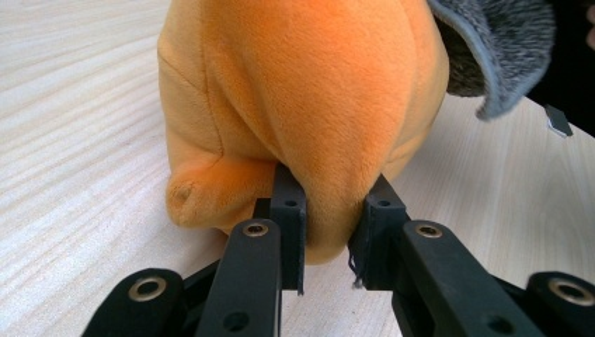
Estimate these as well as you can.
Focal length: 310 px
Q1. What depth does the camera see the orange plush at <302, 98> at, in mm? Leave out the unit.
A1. 73

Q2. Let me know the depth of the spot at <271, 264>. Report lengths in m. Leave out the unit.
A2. 0.059

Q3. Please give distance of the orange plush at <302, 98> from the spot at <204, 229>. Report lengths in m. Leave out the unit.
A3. 0.087

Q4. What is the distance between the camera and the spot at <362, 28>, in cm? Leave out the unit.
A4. 6.9

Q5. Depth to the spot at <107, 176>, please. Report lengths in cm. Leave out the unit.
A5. 14.1

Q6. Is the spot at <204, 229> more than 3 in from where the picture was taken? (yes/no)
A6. Yes

